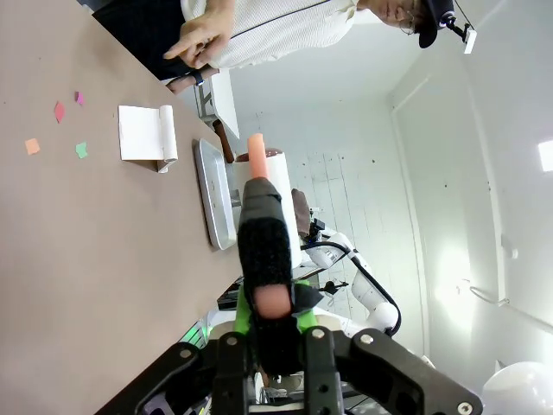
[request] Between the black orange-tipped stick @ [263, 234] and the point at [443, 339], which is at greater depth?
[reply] The point at [443, 339]
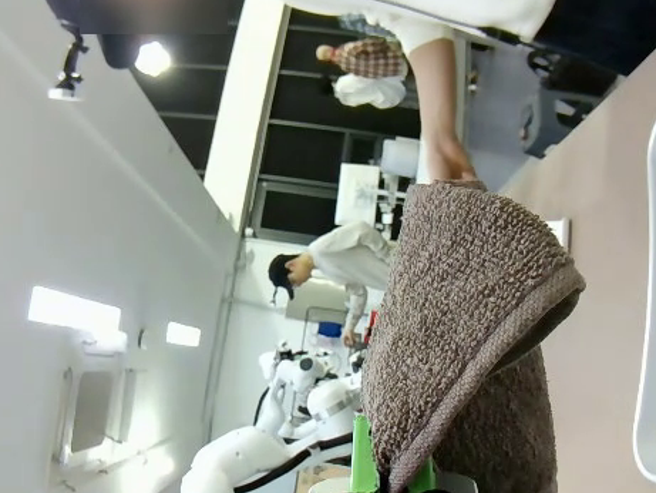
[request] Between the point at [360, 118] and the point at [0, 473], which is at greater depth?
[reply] The point at [360, 118]
